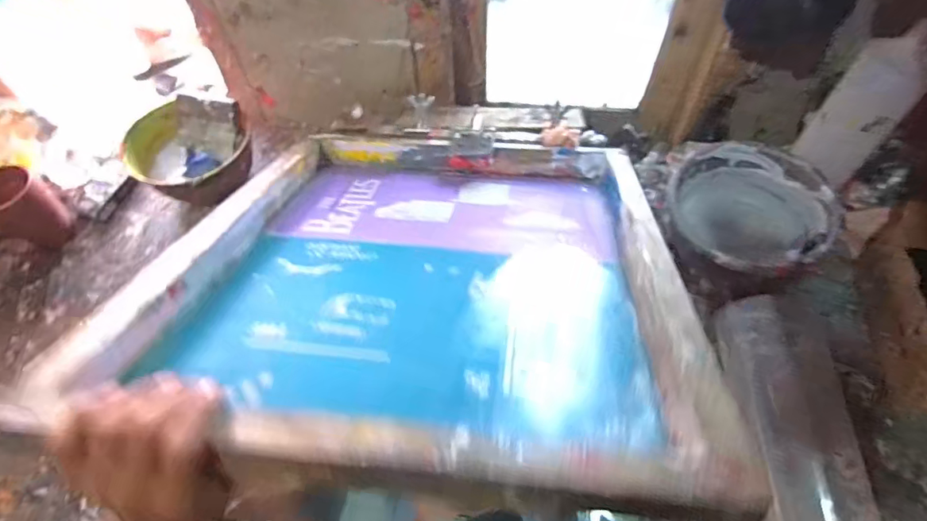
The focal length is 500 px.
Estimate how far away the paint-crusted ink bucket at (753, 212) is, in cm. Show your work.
Edges: (664, 221), (842, 221)
Actual span ≈ 23.1 cm
Span in the image = 842 - 664 = 178 px
Depth = focal length * actual span / span in the image = 500 * 23.1 / 178 = 64.9 cm
